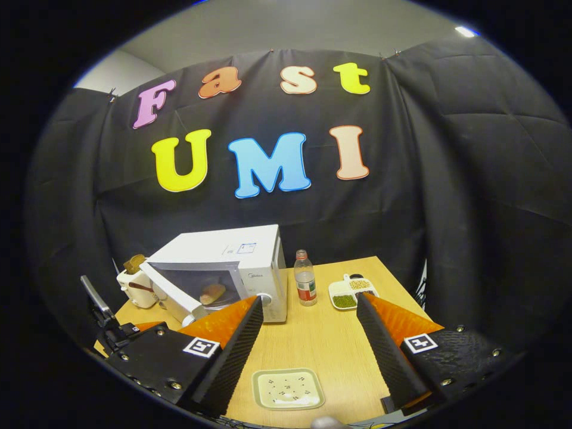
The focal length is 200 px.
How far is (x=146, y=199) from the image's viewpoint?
0.789 m

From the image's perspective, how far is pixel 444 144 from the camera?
0.523 m

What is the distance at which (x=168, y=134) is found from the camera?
741mm

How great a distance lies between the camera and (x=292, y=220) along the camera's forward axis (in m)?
0.860

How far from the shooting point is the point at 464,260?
48.7 cm

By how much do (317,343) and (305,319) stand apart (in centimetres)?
10.7

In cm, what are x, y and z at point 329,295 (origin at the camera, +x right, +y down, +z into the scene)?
(14.0, 31.0, 57.8)

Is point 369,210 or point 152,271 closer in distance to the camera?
point 152,271

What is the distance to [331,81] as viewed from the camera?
2.378 feet

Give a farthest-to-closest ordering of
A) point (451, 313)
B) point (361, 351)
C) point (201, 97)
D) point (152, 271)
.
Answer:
point (201, 97)
point (451, 313)
point (152, 271)
point (361, 351)

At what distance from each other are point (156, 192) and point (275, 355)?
92.0cm

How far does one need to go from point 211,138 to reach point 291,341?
3.033 ft

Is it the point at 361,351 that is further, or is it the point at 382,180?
the point at 382,180

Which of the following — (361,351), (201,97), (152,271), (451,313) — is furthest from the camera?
(201,97)

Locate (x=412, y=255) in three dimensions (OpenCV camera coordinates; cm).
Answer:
(69.6, 25.7, 86.5)

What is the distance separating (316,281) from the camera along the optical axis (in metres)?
0.673

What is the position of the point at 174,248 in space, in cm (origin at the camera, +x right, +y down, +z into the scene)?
(-37.0, 12.3, 54.4)

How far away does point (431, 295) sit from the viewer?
64.1 centimetres

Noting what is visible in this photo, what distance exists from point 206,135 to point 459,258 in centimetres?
125.9

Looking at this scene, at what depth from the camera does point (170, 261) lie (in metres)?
0.450

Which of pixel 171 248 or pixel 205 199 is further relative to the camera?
pixel 205 199

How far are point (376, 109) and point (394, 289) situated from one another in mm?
926

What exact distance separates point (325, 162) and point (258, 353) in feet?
2.768
